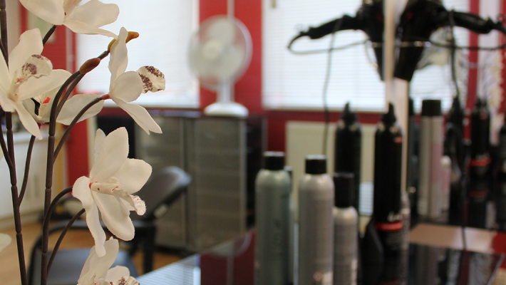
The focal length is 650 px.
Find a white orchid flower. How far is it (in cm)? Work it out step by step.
Location: (112, 187)
Edge pixels: (101, 256), (117, 129)
Size in pixels = √((117 - 101)² + (256 - 129)²) = 128 px
Real size ≈ 11.7 cm
Distance from the camera = focal length · real size / size in pixels = 650 · 11.7 / 128 = 59.4 cm
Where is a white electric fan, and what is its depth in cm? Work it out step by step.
Location: (221, 60)
Edge pixels: (219, 16), (224, 115)
Size in pixels = √((224 - 219)² + (115 - 16)²) = 99 px
Real size ≈ 38.5 cm
Distance from the camera = focal length · real size / size in pixels = 650 · 38.5 / 99 = 252.8 cm
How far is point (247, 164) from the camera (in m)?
2.611
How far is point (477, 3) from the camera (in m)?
2.205
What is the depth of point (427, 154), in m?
1.305
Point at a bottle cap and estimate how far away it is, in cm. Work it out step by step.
Location: (344, 189)
Edge pixels: (343, 172), (344, 207)
Size in pixels = √((344 - 343)² + (207 - 172)²) = 35 px
Real size ≈ 5.0 cm
Distance from the camera = focal length · real size / size in pixels = 650 · 5.0 / 35 = 92.9 cm
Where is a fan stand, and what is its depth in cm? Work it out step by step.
Location: (226, 103)
Edge pixels: (217, 91), (239, 117)
Size in pixels = √((239 - 217)² + (117 - 91)²) = 34 px
Real size ≈ 13.8 cm
Distance from the camera = focal length · real size / size in pixels = 650 · 13.8 / 34 = 263.8 cm
